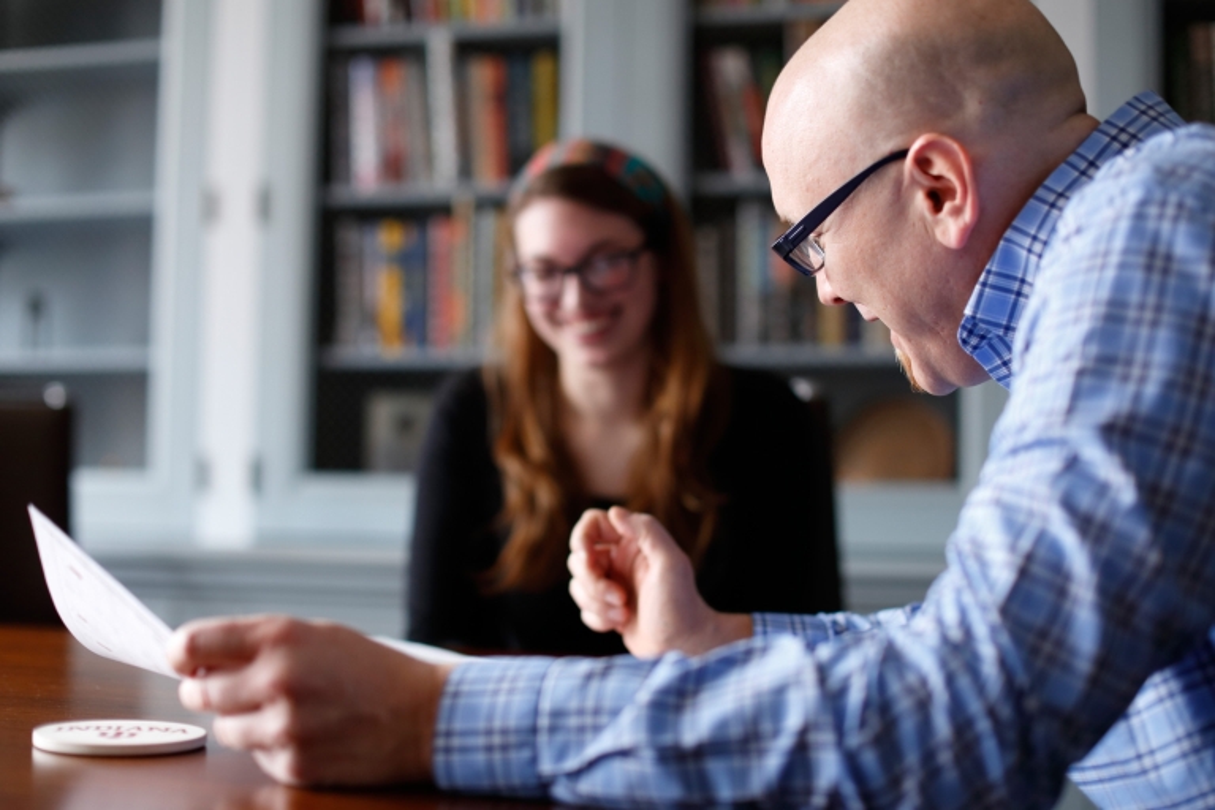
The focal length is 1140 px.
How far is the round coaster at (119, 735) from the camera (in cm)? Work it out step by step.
Edges: (31, 737), (207, 737)
Physical span ≈ 10.6 cm
Span in the image = 207 - 31 = 176 px
Distance from the camera = focal length × physical span / span in the image = 1140 × 10.6 / 176 = 68.7 cm
